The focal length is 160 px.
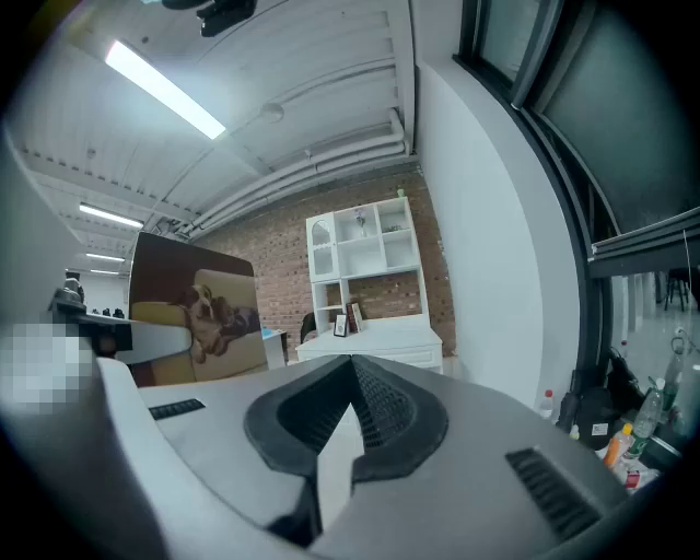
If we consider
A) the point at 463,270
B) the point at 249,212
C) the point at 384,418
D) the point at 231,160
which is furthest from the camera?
the point at 249,212

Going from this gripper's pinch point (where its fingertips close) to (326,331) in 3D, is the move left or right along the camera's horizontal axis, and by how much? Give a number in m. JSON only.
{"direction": "left", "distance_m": 0.244}

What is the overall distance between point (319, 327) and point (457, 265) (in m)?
1.361

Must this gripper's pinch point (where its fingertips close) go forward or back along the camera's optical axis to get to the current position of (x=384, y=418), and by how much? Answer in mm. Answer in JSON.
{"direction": "back", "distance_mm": 40}

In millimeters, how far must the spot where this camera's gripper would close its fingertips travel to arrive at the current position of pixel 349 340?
1234

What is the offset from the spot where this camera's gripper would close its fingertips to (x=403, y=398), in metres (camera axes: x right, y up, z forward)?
(0.029, 0.001, -0.047)

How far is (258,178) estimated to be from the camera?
178.5 centimetres

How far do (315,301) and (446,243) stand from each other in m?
1.368

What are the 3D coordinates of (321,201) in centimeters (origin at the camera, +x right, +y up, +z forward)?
(-37.7, 93.8, 194.3)

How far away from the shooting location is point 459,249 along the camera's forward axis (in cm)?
114.8

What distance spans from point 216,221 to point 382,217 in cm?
264.7

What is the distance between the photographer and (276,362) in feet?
5.662

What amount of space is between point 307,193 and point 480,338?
2372 millimetres

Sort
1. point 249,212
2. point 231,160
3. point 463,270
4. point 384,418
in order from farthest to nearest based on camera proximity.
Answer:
point 249,212
point 231,160
point 463,270
point 384,418

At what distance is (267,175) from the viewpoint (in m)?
1.762

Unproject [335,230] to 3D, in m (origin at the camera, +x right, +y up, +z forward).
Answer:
(-0.151, 0.443, 1.527)

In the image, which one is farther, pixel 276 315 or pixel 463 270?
pixel 276 315

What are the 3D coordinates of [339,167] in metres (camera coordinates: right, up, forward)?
(-0.135, 1.264, 1.713)

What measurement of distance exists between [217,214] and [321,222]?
200.8cm

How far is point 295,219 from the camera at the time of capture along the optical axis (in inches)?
79.80

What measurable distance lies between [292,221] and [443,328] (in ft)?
7.135

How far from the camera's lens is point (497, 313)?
0.714 metres

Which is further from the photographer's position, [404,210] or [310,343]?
[404,210]

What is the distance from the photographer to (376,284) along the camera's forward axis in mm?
1707

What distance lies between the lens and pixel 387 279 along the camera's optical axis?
168.0cm

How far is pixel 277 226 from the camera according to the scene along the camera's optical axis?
210.3cm
